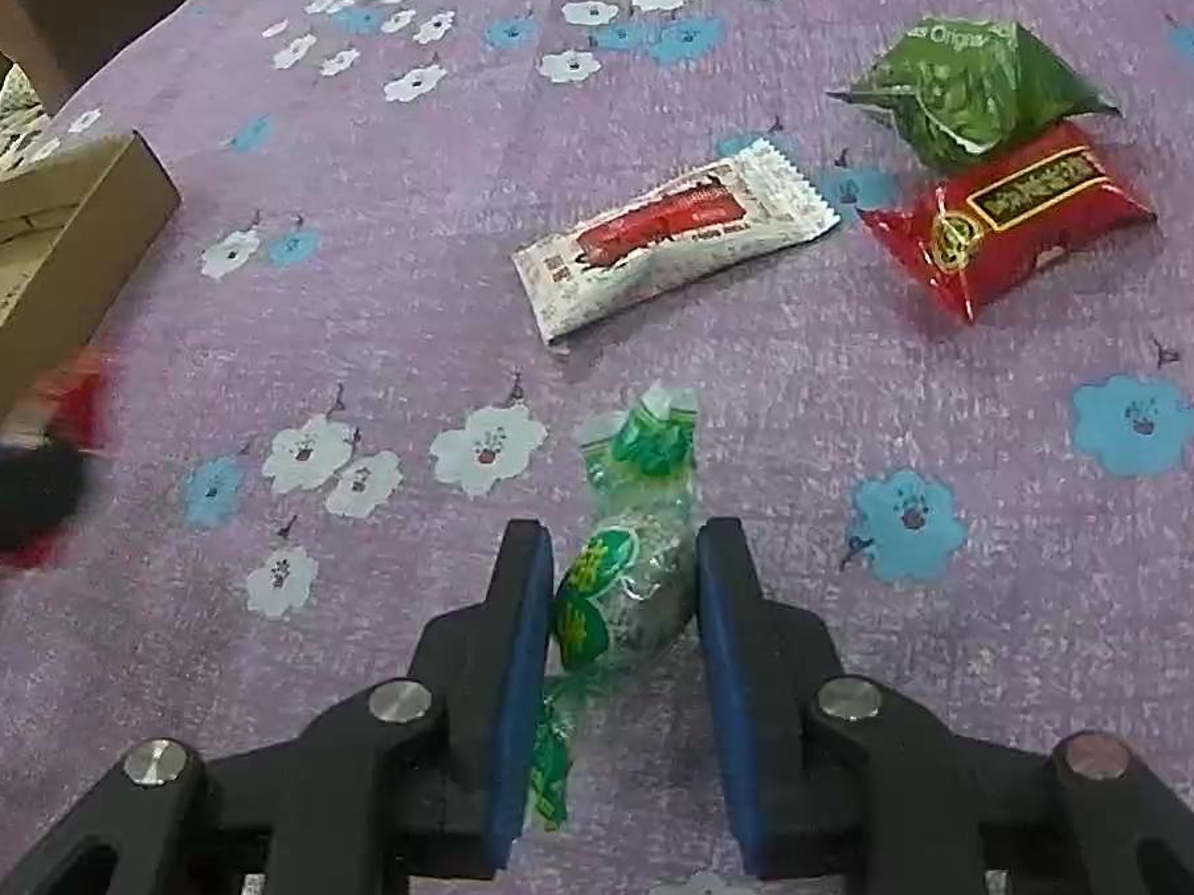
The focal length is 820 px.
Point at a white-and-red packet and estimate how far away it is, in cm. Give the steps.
Pixel: (666, 248)
Edge pixels: (525, 295), (808, 183)
Span in the image = √((808 - 525)² + (295 - 183)²) = 304 px
Real span ≈ 7.3 cm
Depth = focal length · real span / span in the image = 820 · 7.3 / 304 = 19.7 cm
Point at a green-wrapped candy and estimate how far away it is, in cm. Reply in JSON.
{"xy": [629, 558], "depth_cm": 11.2}
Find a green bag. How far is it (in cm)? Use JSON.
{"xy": [976, 84], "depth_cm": 15.9}
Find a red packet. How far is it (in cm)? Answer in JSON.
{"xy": [1014, 216], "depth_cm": 14.7}
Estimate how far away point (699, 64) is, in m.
0.244
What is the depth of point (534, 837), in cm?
11.4
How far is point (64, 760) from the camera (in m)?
0.143
